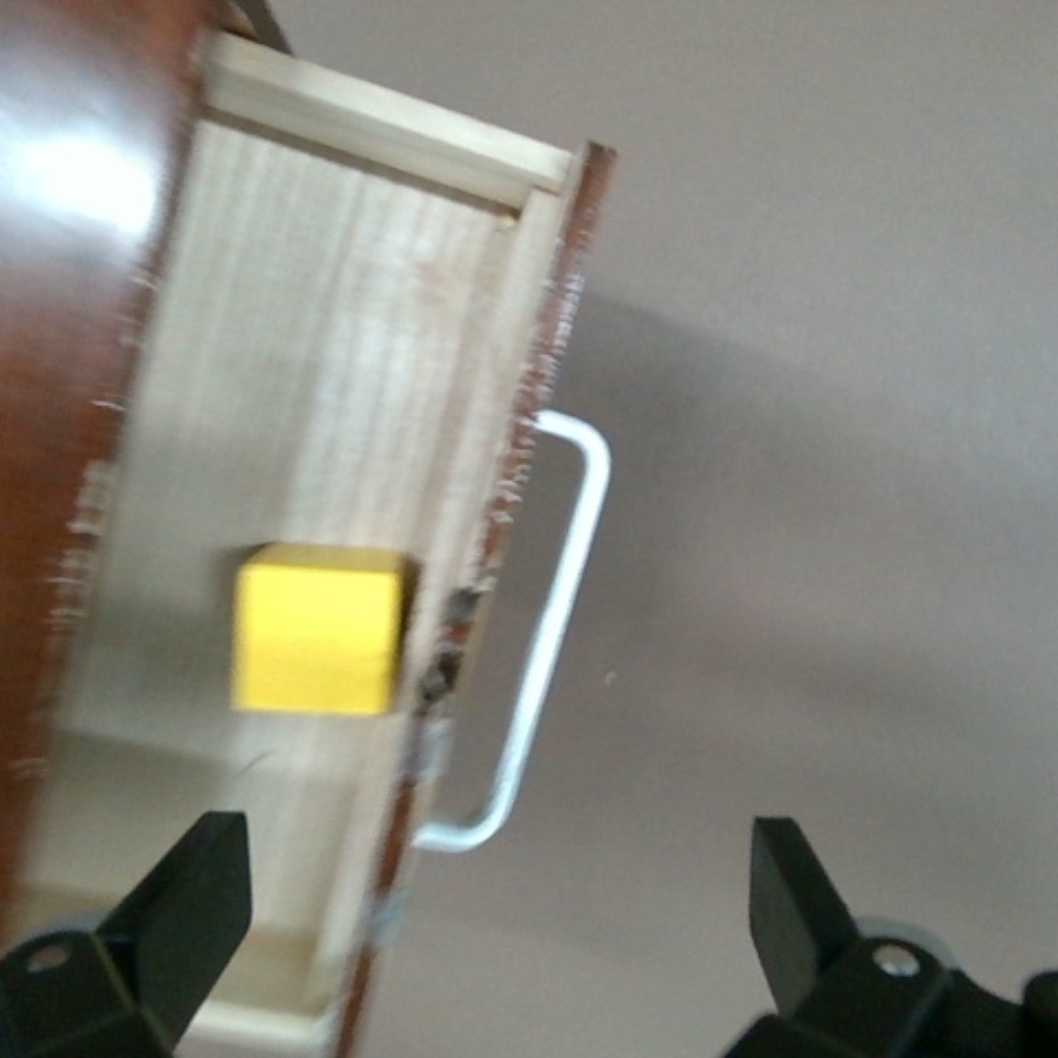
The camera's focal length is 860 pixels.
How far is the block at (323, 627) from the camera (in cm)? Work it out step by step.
Actual size ≈ 5.8 cm
Endpoints: (319, 715), (327, 548)
Apparent size = √((327 - 319)² + (715 - 548)²) = 167 px
Depth = focal length · actual size / apparent size = 860 · 5.8 / 167 = 29.9 cm
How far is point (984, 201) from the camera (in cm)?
45.5
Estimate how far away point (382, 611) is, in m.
0.283
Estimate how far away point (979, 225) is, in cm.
45.6
